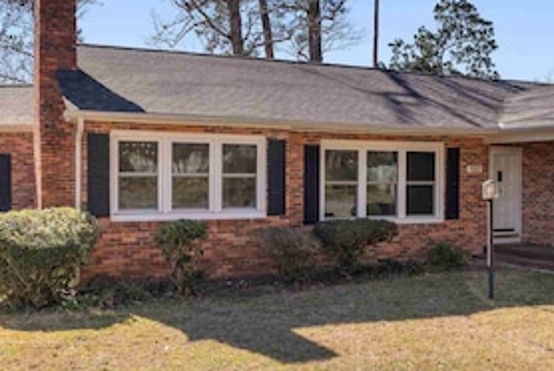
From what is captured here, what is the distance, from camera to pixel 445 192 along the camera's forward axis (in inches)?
505

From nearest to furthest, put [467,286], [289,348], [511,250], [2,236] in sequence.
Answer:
[289,348] < [2,236] < [467,286] < [511,250]

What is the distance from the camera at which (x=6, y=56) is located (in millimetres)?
28455

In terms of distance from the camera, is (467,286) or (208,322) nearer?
(208,322)

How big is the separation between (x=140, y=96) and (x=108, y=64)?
183 cm

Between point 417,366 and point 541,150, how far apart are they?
884cm

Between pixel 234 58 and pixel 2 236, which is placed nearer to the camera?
pixel 2 236

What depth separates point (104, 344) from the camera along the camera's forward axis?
24.7 feet

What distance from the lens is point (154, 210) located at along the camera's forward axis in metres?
10.9

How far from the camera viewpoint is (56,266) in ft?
29.8

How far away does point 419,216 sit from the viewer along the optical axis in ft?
41.9

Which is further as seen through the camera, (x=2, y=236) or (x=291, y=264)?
(x=291, y=264)

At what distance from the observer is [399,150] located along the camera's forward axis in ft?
41.4

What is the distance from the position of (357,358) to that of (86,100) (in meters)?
5.78

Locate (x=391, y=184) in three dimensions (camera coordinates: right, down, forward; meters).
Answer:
(2.12, -0.02, 12.63)

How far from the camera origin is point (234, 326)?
8.28 meters

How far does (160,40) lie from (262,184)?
611 inches

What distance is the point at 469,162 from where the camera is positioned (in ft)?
42.6

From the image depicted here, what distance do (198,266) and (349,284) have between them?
7.97ft

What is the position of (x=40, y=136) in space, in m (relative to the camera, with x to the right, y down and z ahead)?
(-3.64, -0.76, 10.84)

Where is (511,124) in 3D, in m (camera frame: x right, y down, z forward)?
(4.37, -1.14, 12.66)

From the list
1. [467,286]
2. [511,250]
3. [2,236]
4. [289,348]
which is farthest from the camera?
[511,250]

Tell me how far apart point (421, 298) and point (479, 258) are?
3717mm
